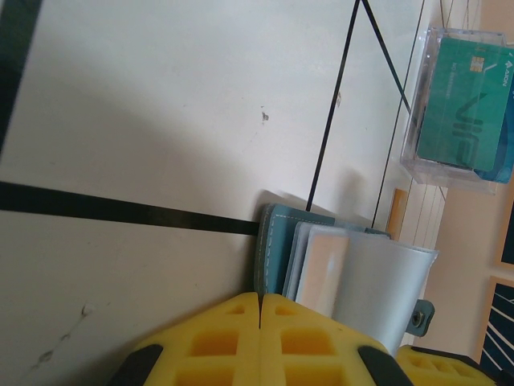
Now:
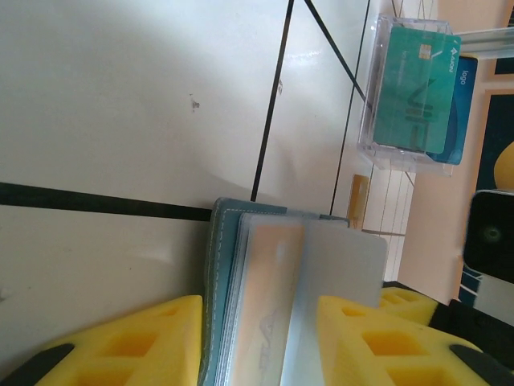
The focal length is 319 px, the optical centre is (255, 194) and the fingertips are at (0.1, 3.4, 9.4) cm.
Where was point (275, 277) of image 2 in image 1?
[324, 287]
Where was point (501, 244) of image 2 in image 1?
out of view
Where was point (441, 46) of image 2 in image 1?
[495, 58]
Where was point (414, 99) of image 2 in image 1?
[462, 113]
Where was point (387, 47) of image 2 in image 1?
[436, 59]
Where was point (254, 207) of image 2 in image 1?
[304, 216]
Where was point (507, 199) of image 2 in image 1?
out of view
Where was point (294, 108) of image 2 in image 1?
[349, 120]
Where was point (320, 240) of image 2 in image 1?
[363, 253]
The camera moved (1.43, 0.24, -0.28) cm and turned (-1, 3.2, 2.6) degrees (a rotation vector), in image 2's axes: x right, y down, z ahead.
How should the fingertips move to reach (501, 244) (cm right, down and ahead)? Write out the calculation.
In image 1: out of view, so can't triangulate
Depth ≈ 14.9 cm
Right of the camera ≈ 11.7 cm
Down from the camera ≈ 2.3 cm
Offset = (right, down, depth) - fingertips = (11.7, 2.3, 14.9) - (0.1, 3.4, 9.4) = (11.6, -1.1, 5.5) cm
Between the fingers? no
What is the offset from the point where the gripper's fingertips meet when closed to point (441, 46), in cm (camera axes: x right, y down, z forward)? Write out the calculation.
In image 1: (495, 58)
Lens distortion: small
With the camera's turn undone = (495, 58) rotated by (1, -3.2, -2.6) degrees = (464, 47)
Disparity in x = 464 - 441 = 23 px
Pixels from centre = 464 - 255 = 209 px
Depth = (focal length × move right - pixels from centre × move ahead) / disparity = (319 × 1.43 - 209 × (-0.28)) / 23 = (456.17 - (-58.52)) / 23 = 514.69 / 23 = 22.4 cm
Right of the camera ≈ 13.3 cm
Down from the camera ≈ -10.5 cm
Offset = (right, down, depth) - fingertips = (13.3, -10.5, 22.4) - (0.1, 3.4, 9.4) = (13.2, -13.9, 13.0) cm
Between the fingers? no
